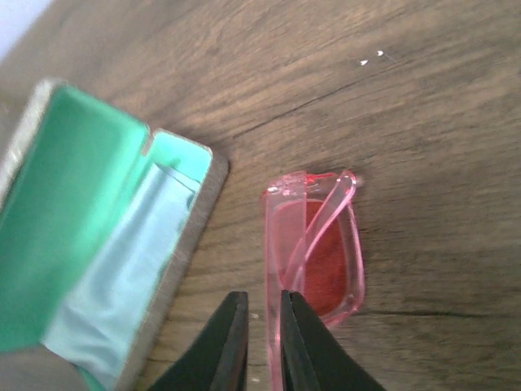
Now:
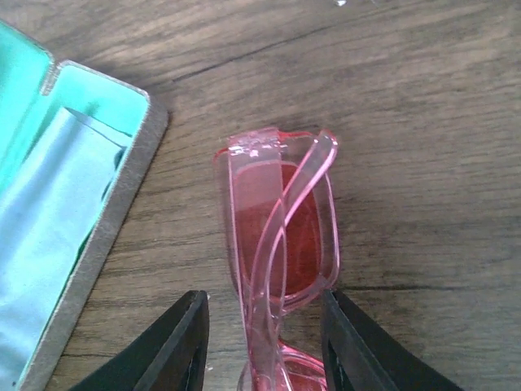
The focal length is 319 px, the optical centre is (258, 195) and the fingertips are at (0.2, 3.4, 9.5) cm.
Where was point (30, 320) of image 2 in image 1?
[126, 328]
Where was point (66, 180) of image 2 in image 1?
[155, 218]
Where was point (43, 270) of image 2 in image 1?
[137, 289]
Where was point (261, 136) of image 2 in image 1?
[293, 178]
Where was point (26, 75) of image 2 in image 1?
[131, 142]
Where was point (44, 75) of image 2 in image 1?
[143, 141]
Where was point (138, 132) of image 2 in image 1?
[204, 179]
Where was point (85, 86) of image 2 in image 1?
[170, 147]
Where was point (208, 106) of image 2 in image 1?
[258, 155]
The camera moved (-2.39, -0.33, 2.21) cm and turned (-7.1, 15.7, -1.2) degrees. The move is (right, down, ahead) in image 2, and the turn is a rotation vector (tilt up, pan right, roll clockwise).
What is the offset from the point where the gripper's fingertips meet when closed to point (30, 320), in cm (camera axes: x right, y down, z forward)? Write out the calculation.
Same point in image 1: (126, 328)
Lens distortion: small
Corrected for the turn = (126, 328) rotated by (7.1, -15.7, 1.2) degrees = (14, 298)
Parallax in y = 298 - 320 = -22 px
Pixels from centre = 298 - 195 = 103 px
Depth = (focal length * move down - pixels from centre * move ahead) / parallax = (319 * (-0.33) - 103 * 2.21) / (-22) = (-105.27 - 227.63) / (-22) = -332.9 / (-22) = 15.1 cm
Right of the camera ≈ -11.0 cm
Down from the camera ≈ 6.0 cm
Offset = (right, down, depth) - fingertips = (-11.0, 6.0, 15.1) - (0.2, 3.4, 9.5) = (-11.2, 2.6, 5.6) cm
If I closed now, would that point be between the fingertips? no
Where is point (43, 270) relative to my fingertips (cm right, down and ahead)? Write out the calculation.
Same point in image 1: (137, 289)
Lens distortion: small, but the parallax is too slight for a reliable depth
Depth by eye ≈ 15.5 cm
Right of the camera ≈ -10.6 cm
Down from the camera ≈ 3.7 cm
Offset = (right, down, depth) - fingertips = (-10.6, 3.7, 15.5) - (0.2, 3.4, 9.5) = (-10.8, 0.3, 6.0) cm
If I closed now, would that point be between the fingertips? no
